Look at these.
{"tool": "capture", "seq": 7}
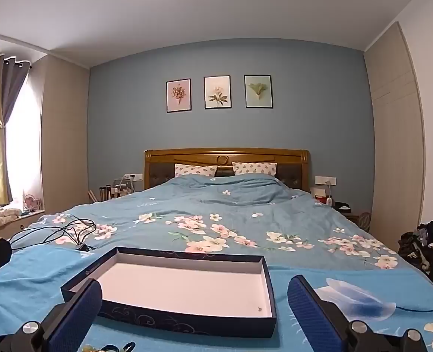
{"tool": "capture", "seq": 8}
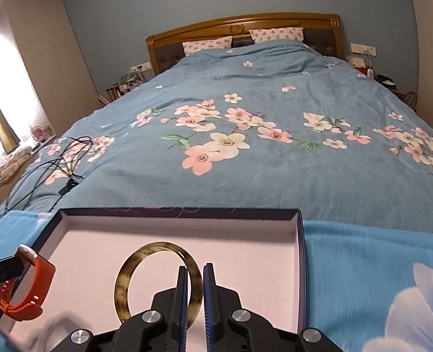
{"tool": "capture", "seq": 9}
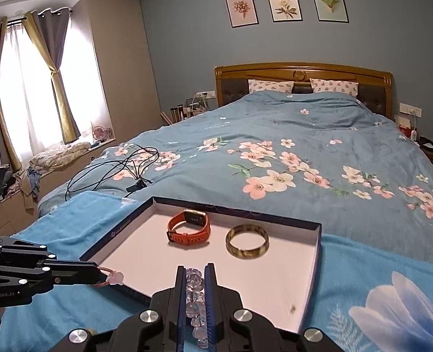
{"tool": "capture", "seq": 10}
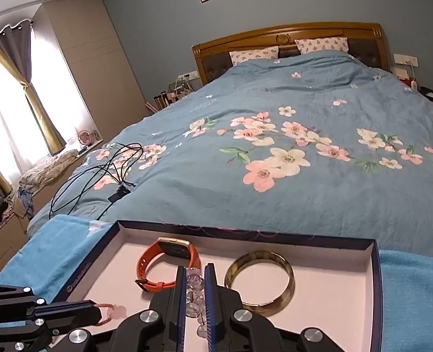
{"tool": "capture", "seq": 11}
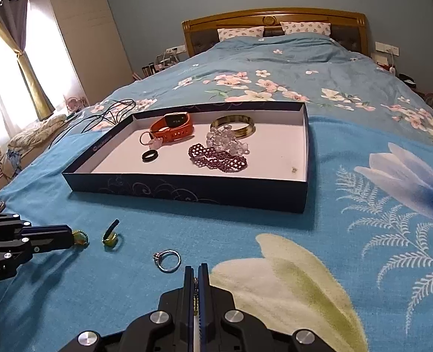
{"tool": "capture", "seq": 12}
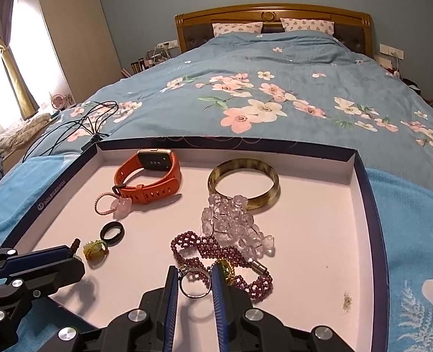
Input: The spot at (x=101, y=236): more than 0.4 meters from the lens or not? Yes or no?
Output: no
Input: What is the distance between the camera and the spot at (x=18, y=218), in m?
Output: roughly 0.21 meters
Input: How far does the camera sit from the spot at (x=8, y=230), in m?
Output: roughly 0.20 meters
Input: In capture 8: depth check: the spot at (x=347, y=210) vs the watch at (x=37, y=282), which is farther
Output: the spot at (x=347, y=210)
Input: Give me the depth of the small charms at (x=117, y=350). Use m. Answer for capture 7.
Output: roughly 0.18 meters
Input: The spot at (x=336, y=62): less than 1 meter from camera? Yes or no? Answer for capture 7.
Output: no
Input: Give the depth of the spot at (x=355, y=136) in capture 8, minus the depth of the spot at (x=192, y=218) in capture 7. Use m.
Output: -0.44 meters
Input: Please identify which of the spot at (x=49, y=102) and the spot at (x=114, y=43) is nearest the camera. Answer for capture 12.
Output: the spot at (x=49, y=102)
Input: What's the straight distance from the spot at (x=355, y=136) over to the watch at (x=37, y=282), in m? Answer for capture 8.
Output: roughly 0.67 meters
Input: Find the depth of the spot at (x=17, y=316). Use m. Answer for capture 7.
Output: roughly 0.18 meters
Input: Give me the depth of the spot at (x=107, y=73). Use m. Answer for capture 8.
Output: roughly 2.35 meters
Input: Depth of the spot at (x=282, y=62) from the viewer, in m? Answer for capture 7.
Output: roughly 2.33 meters
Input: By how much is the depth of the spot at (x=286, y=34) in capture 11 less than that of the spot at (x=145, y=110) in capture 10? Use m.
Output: 1.16 meters
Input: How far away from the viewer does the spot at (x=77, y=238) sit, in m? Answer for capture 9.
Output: roughly 0.35 meters
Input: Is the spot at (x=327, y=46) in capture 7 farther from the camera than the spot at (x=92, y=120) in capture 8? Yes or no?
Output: yes
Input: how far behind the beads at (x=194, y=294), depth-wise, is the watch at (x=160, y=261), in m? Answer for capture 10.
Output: roughly 0.12 meters
